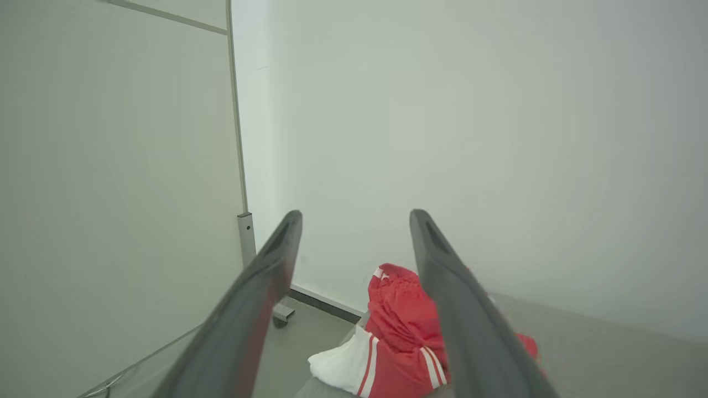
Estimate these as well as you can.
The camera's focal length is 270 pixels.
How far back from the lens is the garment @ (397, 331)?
13 inches.
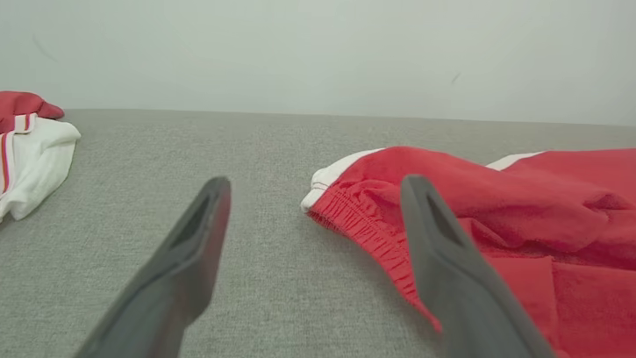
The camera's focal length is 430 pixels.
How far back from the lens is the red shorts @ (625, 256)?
10 inches.
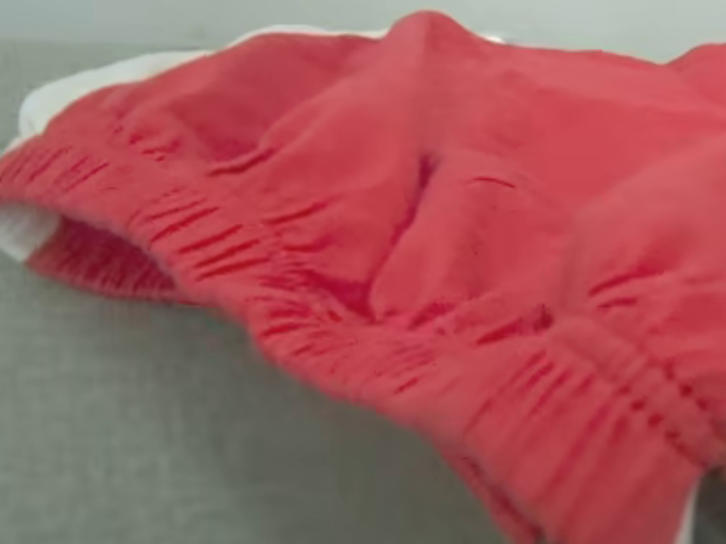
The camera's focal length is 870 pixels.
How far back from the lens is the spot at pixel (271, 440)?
7 inches.
